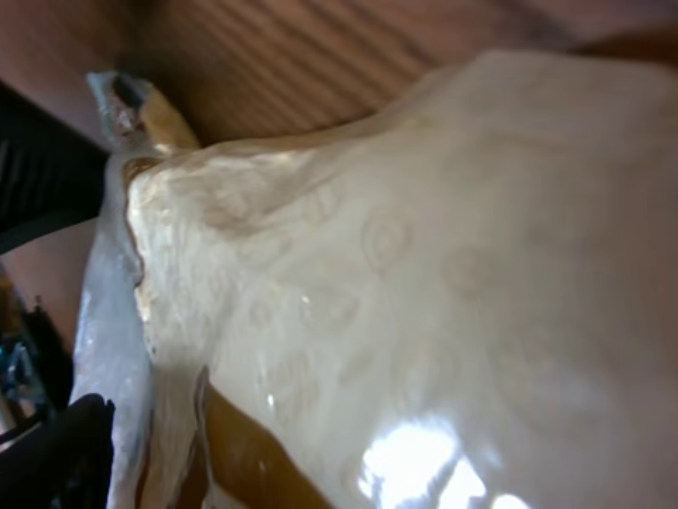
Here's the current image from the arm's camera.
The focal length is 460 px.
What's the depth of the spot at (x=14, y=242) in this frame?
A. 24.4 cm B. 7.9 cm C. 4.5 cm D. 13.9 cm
D.
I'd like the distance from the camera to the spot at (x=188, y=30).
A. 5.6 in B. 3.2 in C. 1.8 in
A.
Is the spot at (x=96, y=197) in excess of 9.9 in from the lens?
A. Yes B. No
B.
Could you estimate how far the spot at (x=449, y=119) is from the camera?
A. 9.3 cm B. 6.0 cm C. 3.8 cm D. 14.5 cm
A.
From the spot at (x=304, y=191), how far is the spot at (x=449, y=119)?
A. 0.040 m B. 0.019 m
A.
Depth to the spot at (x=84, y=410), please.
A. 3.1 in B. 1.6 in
A.
